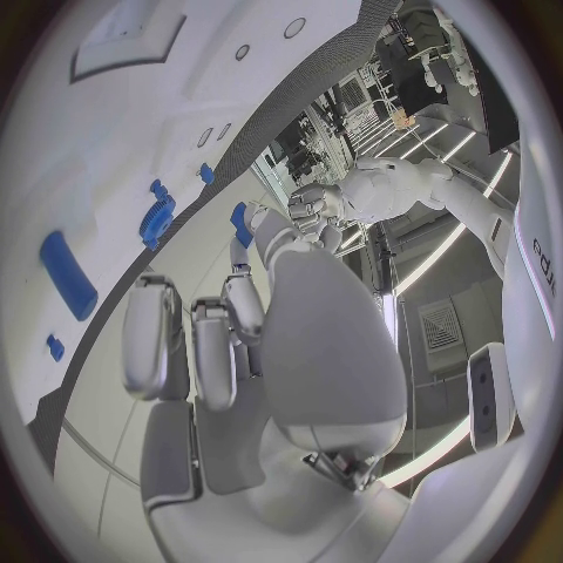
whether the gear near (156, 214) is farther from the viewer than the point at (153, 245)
no
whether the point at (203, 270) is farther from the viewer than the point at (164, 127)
yes
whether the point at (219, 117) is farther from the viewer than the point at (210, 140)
no
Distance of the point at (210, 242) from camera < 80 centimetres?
no
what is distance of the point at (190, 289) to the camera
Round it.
roughly 98 centimetres
